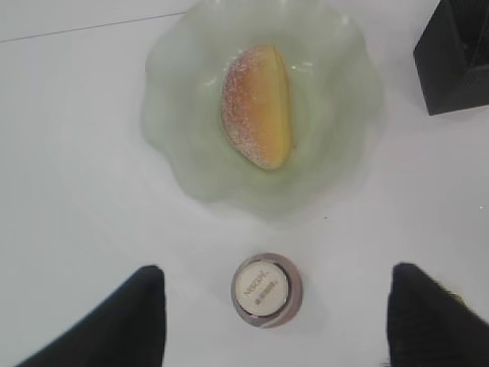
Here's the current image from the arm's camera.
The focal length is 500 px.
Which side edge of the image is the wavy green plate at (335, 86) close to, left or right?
right
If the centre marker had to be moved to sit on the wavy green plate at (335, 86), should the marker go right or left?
right
